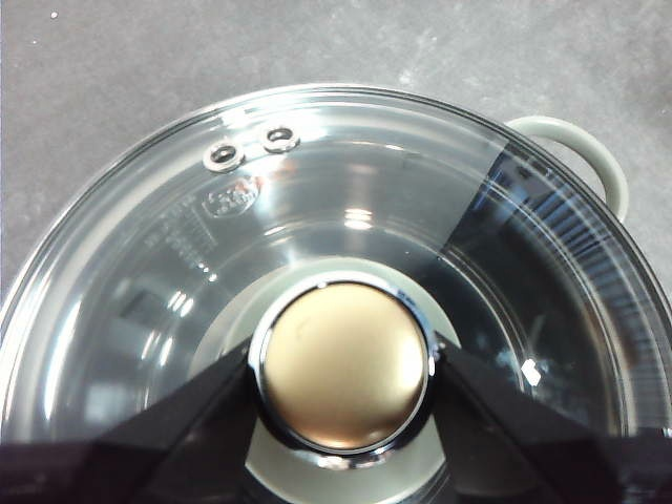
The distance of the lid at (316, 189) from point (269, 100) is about 0.041 metres.
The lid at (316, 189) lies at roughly 0.202 metres from the camera.
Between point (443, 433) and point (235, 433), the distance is 0.053 metres.
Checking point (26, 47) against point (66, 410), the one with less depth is point (66, 410).
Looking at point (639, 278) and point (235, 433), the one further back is point (639, 278).
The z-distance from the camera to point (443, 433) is 0.125 metres.
